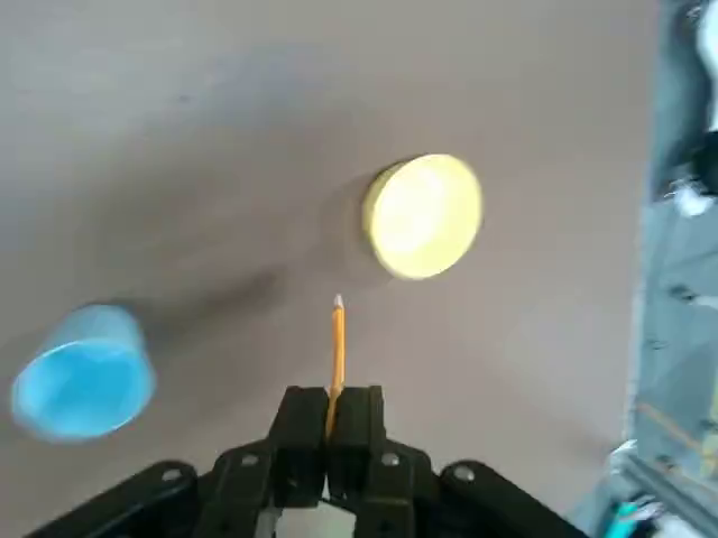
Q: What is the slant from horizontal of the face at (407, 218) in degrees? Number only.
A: 2
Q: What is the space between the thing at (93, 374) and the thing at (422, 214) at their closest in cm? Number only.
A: 20
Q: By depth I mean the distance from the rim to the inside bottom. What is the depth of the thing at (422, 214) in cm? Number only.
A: 4
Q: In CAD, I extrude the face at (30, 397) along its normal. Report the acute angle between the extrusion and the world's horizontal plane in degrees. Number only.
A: 10
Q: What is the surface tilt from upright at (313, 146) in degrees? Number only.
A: 90
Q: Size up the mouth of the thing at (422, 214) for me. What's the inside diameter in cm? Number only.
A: 11
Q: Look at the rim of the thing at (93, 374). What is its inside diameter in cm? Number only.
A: 7
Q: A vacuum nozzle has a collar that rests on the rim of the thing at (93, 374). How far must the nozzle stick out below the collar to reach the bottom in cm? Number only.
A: 7
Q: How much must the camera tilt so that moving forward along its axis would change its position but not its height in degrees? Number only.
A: 58
